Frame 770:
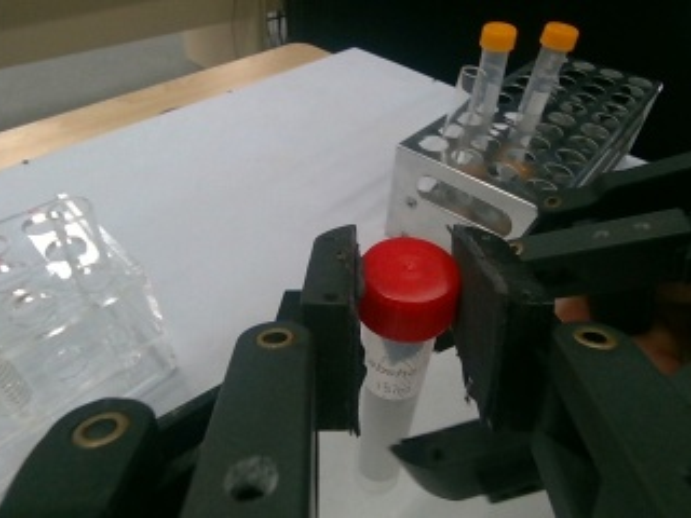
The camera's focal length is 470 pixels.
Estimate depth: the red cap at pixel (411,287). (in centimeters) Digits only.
9.8
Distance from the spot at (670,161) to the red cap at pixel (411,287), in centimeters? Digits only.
8.9
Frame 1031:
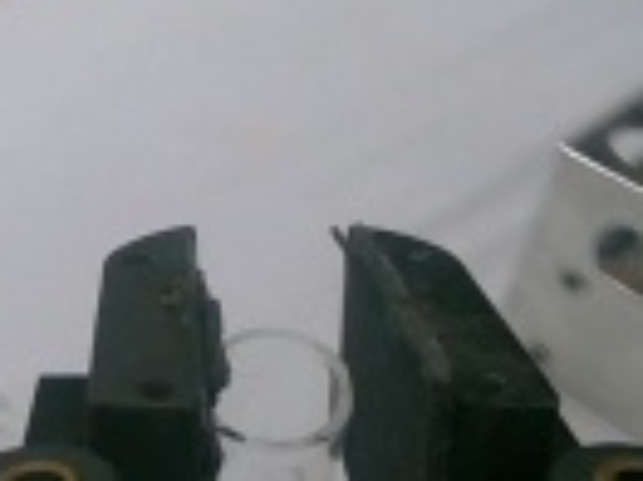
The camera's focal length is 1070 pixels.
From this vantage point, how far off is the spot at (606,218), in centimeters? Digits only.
29.2
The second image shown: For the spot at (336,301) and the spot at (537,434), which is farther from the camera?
spot at (336,301)
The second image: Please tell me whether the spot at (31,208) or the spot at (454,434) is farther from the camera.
spot at (31,208)
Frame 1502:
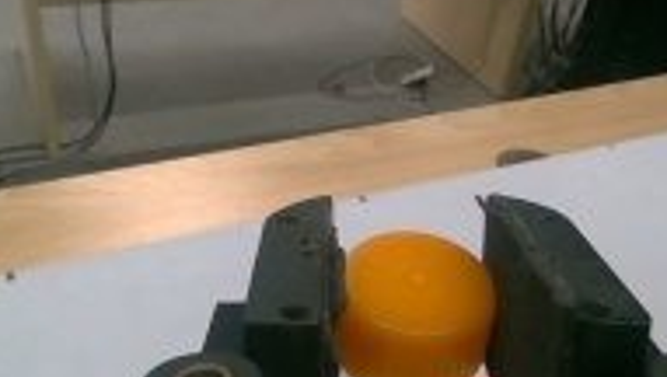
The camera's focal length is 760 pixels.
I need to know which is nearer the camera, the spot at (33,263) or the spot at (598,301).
spot at (598,301)
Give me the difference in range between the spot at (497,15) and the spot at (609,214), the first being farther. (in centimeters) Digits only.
143.5
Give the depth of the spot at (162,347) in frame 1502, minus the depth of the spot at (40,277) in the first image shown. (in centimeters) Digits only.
14.6
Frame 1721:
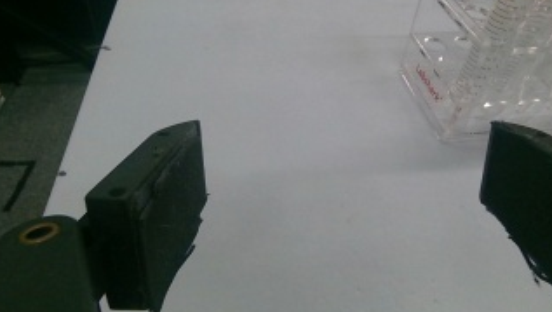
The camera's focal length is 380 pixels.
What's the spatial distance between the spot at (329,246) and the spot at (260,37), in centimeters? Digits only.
19.5
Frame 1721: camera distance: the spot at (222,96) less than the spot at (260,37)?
Yes.
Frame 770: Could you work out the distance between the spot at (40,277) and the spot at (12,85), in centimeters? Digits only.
224.3
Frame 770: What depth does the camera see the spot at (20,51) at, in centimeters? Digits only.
128.9
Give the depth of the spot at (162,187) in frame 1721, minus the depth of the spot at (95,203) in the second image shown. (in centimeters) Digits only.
-28.5
